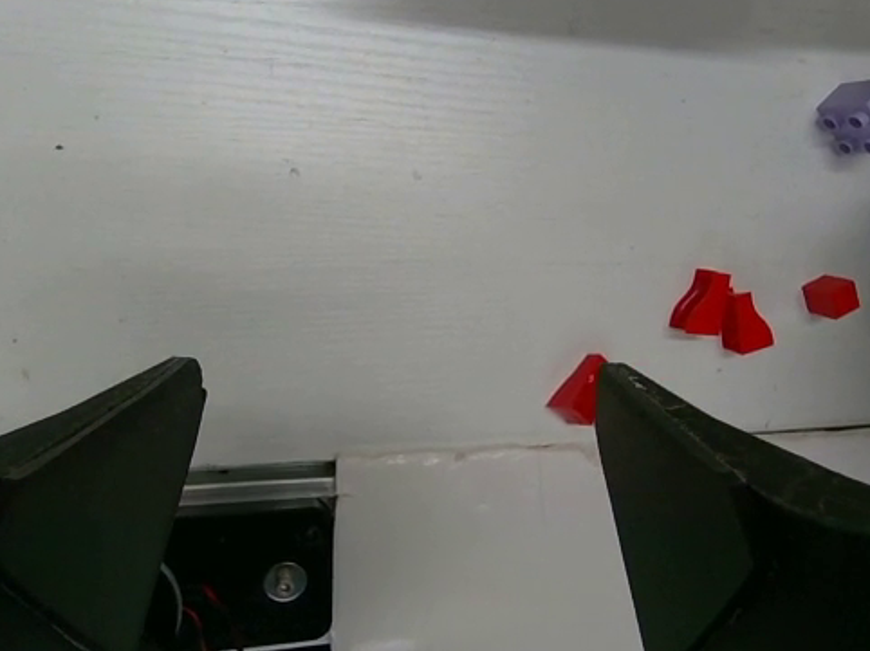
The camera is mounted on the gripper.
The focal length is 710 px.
1. Assuming x increases rightward, does the purple lego at (869, 118) have a smaller x-coordinate than the image's centre pixel?
No.
2. If the robot collected items in top-down order as shown in the photo, which of the purple lego at (869, 118) or the red lego at (832, 298) would be collected earlier?
The purple lego.
3. If I flick the purple lego at (869, 118) sideways toward whichever left-or-right border of the image is farthest, does it go left or right?
Left.
4. With pixel rows counted downward from the top edge, which has the smaller row number, the purple lego at (869, 118) or the red lego at (832, 298)?
The purple lego.
